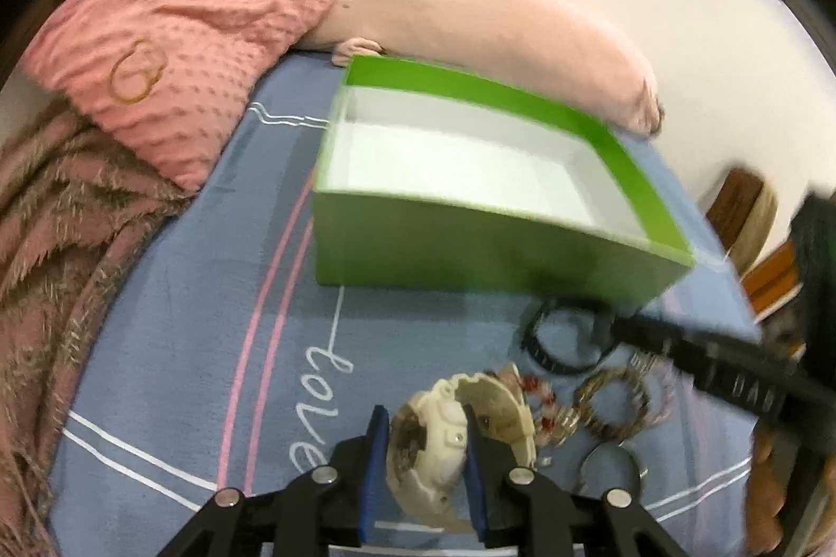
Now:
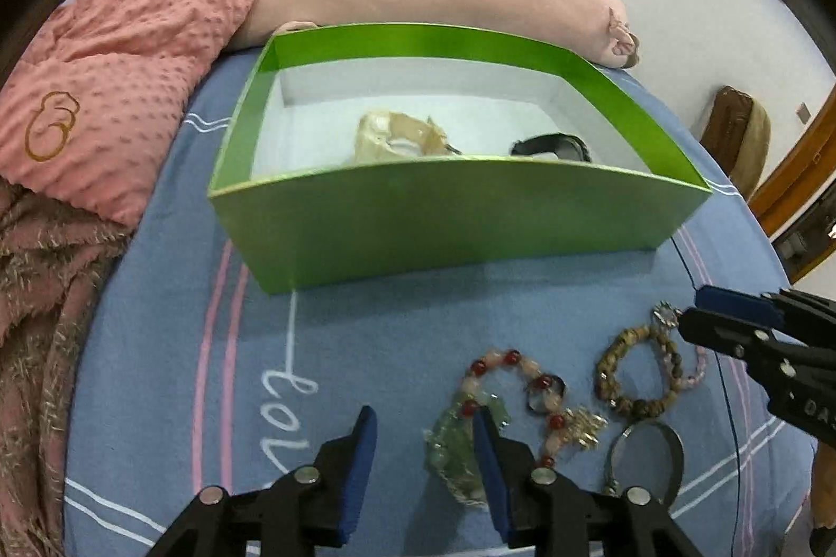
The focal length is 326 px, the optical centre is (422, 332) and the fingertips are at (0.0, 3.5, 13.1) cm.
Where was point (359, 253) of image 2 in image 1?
[407, 267]
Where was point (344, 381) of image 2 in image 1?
[375, 369]
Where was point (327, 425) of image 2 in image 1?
[356, 402]
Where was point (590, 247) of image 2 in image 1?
[586, 295]
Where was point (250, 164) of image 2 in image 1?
[330, 172]
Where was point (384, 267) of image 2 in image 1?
[420, 283]
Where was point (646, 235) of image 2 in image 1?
[635, 292]
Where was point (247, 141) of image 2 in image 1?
[333, 151]
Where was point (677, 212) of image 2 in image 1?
[664, 276]
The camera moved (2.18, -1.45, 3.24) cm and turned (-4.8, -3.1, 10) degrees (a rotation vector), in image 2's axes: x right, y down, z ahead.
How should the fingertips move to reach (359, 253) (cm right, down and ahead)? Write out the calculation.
Match in image 1: (407, 267)
Lens distortion: small
With the camera's turn undone = (407, 267) rotated by (4.8, 3.1, -10) degrees = (411, 240)
Parallax in x = 411 − 359 = 52 px
Pixels from centre = 411 − 422 = -11 px
Depth = (focal length × move right − pixels from centre × move ahead) / parallax = (326 × 2.18 − (-11) × 3.24) / 52 = (710.68 − (-35.64)) / 52 = 746.32 / 52 = 14.4 cm
Right of the camera ≈ -2.9 cm
Down from the camera ≈ -3.6 cm
From the fingertips = (right, down, depth) − fingertips = (-2.9, -3.6, 14.4) − (0.0, 3.5, 13.1) = (-2.9, -7.1, 1.3) cm
Is that point where the fingertips would close? no
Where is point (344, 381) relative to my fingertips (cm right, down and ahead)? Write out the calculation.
Match in image 1: (375, 369)
Lens distortion: small
With the camera's turn undone = (375, 369) rotated by (4.8, 3.1, -10) degrees = (398, 347)
Parallax in x = 398 − 344 = 54 px
Pixels from centre = 398 − 422 = -24 px
Depth = (focal length × move right − pixels from centre × move ahead) / parallax = (326 × 2.18 − (-24) × 3.24) / 54 = (710.68 − (-77.76)) / 54 = 788.44 / 54 = 14.6 cm
Right of the camera ≈ -3.6 cm
Down from the camera ≈ 2.3 cm
From the fingertips = (right, down, depth) − fingertips = (-3.6, 2.3, 14.6) − (0.0, 3.5, 13.1) = (-3.6, -1.2, 1.5) cm
Is that point where the fingertips would close? no
